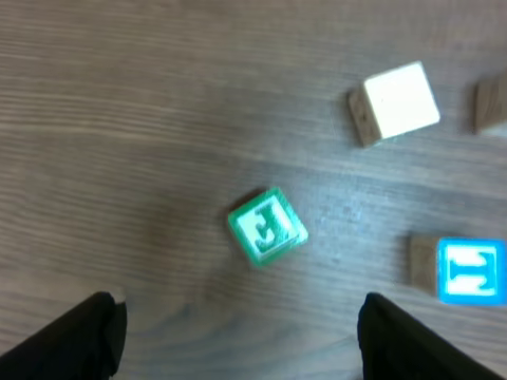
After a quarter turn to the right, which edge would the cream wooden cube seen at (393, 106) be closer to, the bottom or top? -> bottom
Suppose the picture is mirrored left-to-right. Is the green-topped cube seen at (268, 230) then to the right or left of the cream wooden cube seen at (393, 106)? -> right
